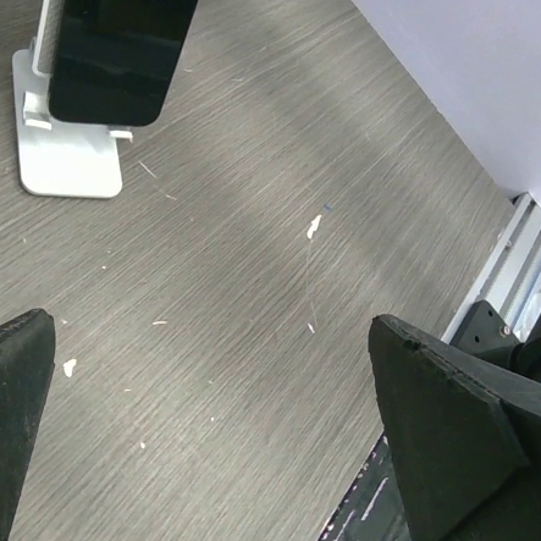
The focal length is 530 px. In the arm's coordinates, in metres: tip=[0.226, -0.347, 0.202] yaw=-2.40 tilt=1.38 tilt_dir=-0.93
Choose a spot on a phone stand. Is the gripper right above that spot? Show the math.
Phone stand: at (66, 149)
Spot straight below the gripper: (60, 429)
Error right in the image ≈ -0.025 m
Error up in the image ≈ 0.176 m
Image right, in the arm's axes = (cos(yaw), sin(yaw)) = (cos(-2.40), sin(-2.40)) = (-0.737, -0.675)
Image up, in the arm's axes = (-sin(yaw), cos(yaw)) = (0.675, -0.737)
Move = error right × image right + error up × image up = -0.025 × (-0.737, -0.675) + 0.176 × (0.675, -0.737) = (0.137, -0.113) m
Goal = tip + move = (0.226, -0.347) + (0.137, -0.113) = (0.363, -0.460) m
Length of the move = √(0.137² + (-0.113)²) = 0.178 m
Lined up (within 0.02 m)? 0.178 ≥ 0.02, so no
